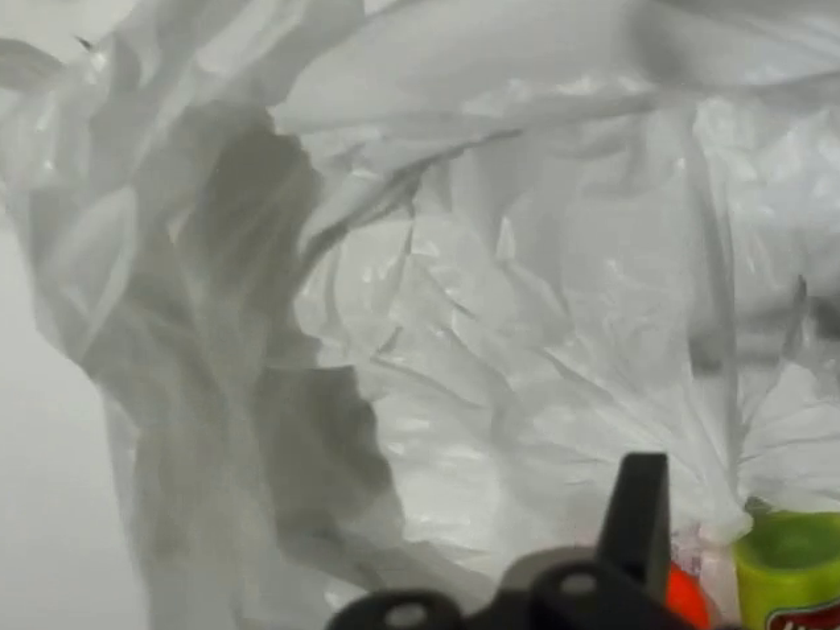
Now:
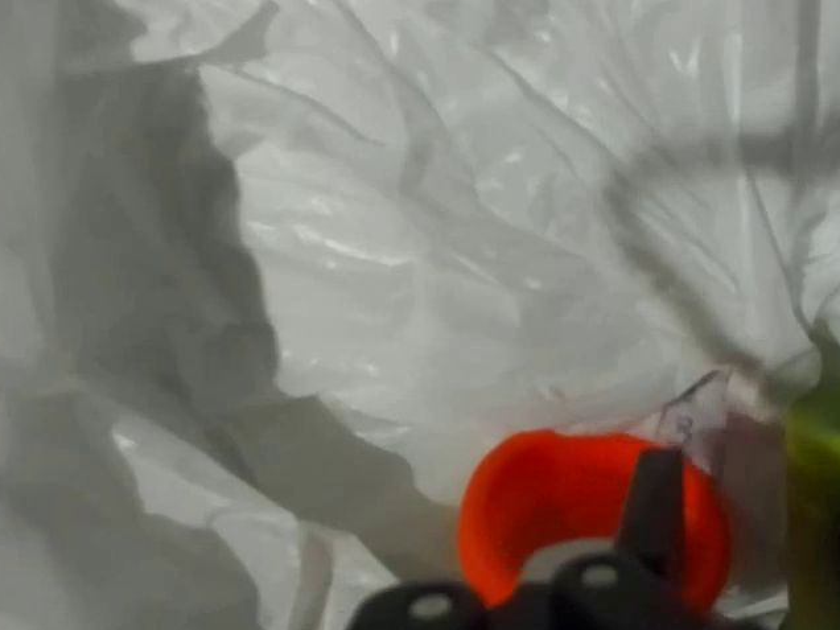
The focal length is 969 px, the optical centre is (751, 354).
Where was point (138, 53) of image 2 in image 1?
[320, 361]
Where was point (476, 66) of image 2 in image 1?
[529, 356]
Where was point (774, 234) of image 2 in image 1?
[719, 444]
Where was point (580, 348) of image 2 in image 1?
[602, 508]
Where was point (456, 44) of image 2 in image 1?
[517, 344]
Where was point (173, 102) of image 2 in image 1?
[334, 377]
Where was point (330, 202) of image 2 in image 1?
[436, 428]
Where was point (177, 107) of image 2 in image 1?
[336, 379]
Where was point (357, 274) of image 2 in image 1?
[454, 468]
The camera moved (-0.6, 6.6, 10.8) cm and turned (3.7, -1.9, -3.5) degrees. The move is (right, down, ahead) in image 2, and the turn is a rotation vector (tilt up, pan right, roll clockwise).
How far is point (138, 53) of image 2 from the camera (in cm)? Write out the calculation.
Match in image 1: (320, 361)
Lens distortion: small
Without the rotation = (320, 361) rotated by (-3.7, 1.9, 3.5) degrees = (356, 398)
Parallax in y = 398 - 53 = 345 px
Pixels from centre = 398 - 354 = 44 px
Depth = (focal length * move down - pixels from centre * move ahead) / parallax = (969 * 6.6 - 44 * 10.8) / 345 = (6395.4 - 475.2) / 345 = 5920.2 / 345 = 17.2 cm
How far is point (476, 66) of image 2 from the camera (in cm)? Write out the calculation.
Match in image 1: (529, 356)
Lens distortion: small
Without the rotation = (529, 356) rotated by (-3.7, 1.9, 3.5) degrees = (561, 406)
Parallax in y = 406 - 66 = 340 px
Pixels from centre = 406 - 354 = 52 px
Depth = (focal length * move down - pixels from centre * move ahead) / parallax = (969 * 6.6 - 52 * 10.8) / 340 = (6395.4 - 561.6) / 340 = 5833.8 / 340 = 17.2 cm
